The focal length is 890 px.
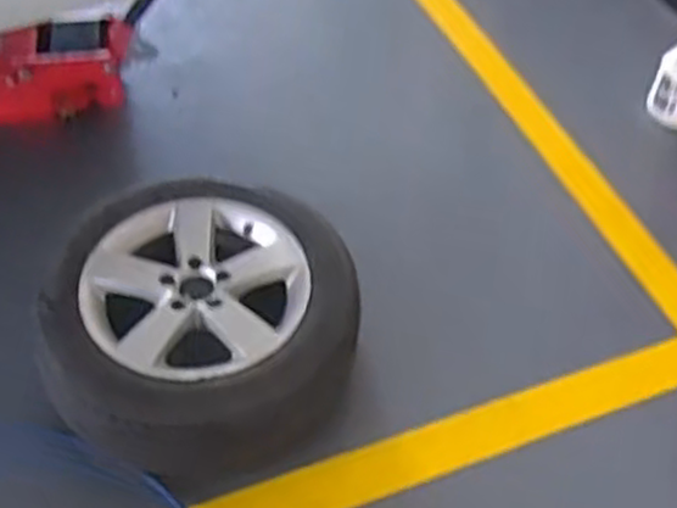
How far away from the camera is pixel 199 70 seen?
232.5 cm

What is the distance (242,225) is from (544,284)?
70.3cm

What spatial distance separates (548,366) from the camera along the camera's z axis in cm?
191.3

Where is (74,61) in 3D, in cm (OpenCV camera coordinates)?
(-61.4, -44.8, 207.9)

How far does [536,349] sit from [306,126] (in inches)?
33.32

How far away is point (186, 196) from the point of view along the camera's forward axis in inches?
71.08

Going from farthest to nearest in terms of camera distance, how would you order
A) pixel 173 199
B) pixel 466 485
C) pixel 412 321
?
pixel 412 321
pixel 173 199
pixel 466 485

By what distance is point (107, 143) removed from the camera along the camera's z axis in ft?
6.849

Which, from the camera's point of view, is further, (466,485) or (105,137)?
(105,137)

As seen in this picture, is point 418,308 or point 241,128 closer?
point 418,308

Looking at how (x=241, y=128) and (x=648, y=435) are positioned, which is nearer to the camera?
(x=648, y=435)

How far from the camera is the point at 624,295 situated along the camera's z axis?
76.64 inches

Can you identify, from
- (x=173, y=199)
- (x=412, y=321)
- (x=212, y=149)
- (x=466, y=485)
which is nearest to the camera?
(x=466, y=485)

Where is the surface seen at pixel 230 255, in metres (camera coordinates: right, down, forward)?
(-0.205, 0.002, 1.697)

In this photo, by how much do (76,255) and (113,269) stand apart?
72 millimetres

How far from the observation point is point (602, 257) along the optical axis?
2.011 meters

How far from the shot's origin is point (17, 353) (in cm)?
191.1

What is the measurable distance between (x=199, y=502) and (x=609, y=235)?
1080 millimetres

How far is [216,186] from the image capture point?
1.803 m

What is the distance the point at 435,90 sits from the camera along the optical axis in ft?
7.851

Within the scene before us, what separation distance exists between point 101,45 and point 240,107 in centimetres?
38.5

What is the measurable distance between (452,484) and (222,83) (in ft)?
4.149

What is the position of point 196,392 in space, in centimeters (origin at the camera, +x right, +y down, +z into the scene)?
(-24.4, 23.8, 153.6)
